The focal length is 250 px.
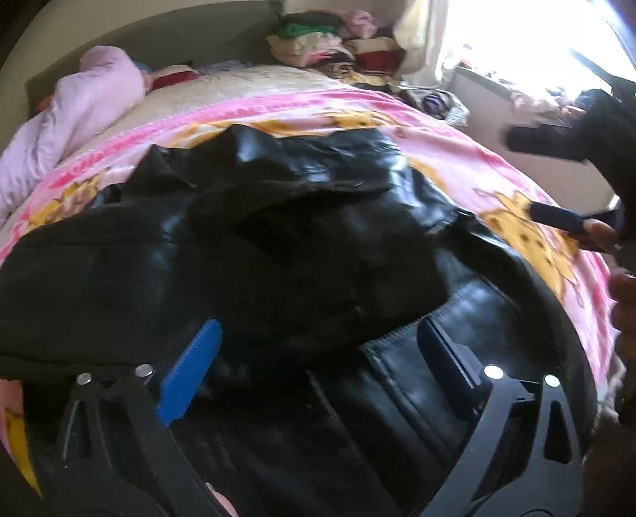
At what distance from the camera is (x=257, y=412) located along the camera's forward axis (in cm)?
10.3

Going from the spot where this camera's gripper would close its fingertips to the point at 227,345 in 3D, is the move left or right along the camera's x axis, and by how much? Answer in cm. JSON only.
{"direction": "left", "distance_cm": 4.6}

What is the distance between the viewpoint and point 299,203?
17.1cm

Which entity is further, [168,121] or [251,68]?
[251,68]

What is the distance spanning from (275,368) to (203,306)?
52 mm

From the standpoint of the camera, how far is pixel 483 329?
135mm

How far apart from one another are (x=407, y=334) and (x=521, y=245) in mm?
189

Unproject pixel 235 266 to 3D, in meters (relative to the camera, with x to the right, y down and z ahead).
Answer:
(-0.049, 0.008, 0.143)

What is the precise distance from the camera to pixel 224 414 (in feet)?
0.325

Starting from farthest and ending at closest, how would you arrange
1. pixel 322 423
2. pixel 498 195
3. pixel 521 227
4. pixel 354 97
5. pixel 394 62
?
pixel 394 62, pixel 354 97, pixel 498 195, pixel 521 227, pixel 322 423

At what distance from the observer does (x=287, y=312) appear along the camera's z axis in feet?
0.426

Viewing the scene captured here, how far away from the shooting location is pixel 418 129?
0.370 meters

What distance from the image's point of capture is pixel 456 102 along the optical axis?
45.19 inches

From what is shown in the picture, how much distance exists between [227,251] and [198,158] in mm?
155

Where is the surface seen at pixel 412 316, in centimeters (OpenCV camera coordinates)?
(5.9, 3.9, 14.1)

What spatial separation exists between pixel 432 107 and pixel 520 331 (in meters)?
1.490

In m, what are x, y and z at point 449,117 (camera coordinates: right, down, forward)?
(0.791, -0.812, 1.144)

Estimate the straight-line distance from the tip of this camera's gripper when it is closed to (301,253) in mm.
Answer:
43

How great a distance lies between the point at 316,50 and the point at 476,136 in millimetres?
1214

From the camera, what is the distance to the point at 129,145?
328 mm

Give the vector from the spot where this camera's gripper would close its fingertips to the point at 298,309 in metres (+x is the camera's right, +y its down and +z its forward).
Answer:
(-0.010, -0.004, 0.002)

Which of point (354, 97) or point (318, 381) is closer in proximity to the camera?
point (318, 381)

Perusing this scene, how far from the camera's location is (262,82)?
800 millimetres

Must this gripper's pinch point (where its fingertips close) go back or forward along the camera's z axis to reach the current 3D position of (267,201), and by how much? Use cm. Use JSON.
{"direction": "forward", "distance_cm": 3.3}

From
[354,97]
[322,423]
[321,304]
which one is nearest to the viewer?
[322,423]

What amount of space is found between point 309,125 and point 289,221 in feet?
0.890

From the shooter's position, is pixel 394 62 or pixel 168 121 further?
pixel 394 62
